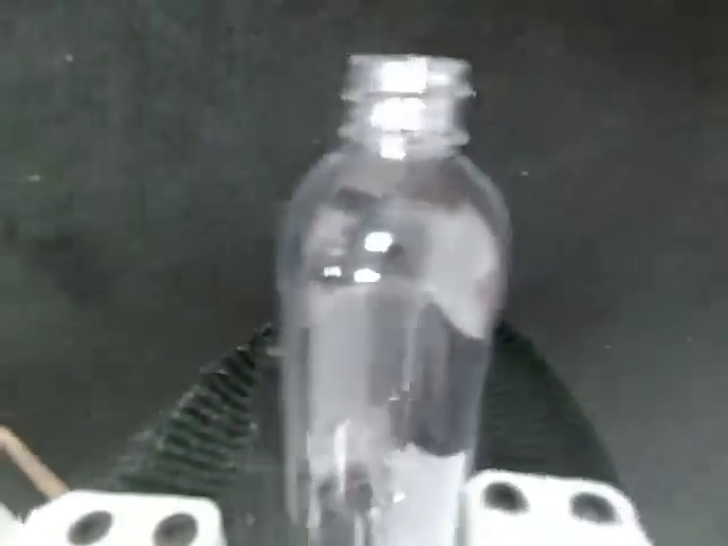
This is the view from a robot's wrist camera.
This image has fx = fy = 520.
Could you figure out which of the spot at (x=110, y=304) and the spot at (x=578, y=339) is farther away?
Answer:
The spot at (x=578, y=339)
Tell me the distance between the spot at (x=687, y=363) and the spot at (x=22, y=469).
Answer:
18.8 cm
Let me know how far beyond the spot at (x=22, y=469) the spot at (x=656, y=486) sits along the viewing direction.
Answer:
4.0 cm
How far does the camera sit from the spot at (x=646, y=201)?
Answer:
12.9 cm
